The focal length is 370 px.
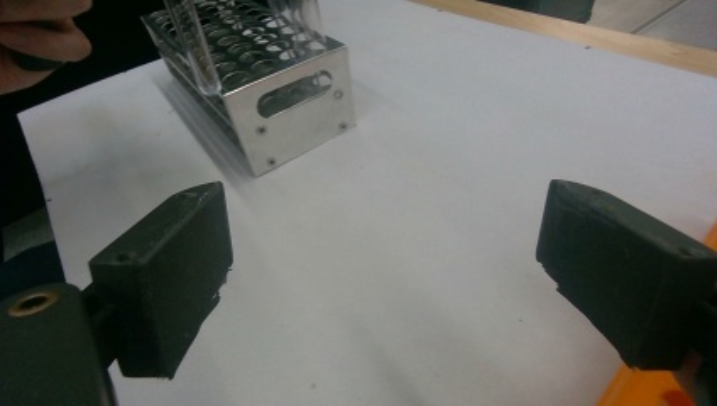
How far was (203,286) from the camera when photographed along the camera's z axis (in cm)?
7.9

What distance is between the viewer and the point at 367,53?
42.8 cm

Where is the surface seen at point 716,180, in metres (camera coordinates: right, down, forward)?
(0.234, -0.015, 0.239)

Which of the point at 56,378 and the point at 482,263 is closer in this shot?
the point at 56,378

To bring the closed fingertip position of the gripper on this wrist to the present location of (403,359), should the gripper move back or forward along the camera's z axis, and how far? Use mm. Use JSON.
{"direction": "forward", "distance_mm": 71}

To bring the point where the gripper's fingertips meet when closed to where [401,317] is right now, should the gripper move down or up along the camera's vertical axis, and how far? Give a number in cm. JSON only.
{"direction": "down", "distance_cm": 5.6}

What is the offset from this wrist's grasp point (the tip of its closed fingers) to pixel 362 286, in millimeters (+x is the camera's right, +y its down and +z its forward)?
(-6, 43, 103)

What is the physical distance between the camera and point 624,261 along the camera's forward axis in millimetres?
71

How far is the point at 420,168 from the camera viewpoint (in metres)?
0.281

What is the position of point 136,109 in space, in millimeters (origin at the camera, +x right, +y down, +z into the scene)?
(-243, -102, 400)

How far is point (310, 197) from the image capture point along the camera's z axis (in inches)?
10.77

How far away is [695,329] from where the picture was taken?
0.063 m

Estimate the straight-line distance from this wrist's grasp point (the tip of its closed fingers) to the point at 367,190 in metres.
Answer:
0.159

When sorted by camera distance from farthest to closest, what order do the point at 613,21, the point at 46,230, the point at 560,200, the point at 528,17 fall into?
1. the point at 613,21
2. the point at 46,230
3. the point at 528,17
4. the point at 560,200

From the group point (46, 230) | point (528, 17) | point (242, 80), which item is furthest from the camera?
point (46, 230)

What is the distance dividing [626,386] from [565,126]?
0.676 ft

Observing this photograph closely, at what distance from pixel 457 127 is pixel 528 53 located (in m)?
0.153

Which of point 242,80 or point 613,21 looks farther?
point 613,21

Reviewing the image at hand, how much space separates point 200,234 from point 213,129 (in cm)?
30.2

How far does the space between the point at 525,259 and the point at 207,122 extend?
0.308 metres

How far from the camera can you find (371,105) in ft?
1.147

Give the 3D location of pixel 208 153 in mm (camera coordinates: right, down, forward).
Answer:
(-133, -44, 327)

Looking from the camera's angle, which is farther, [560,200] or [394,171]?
[394,171]

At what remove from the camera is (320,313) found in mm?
207

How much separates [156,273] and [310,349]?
14.4 cm

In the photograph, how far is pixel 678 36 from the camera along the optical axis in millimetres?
1741
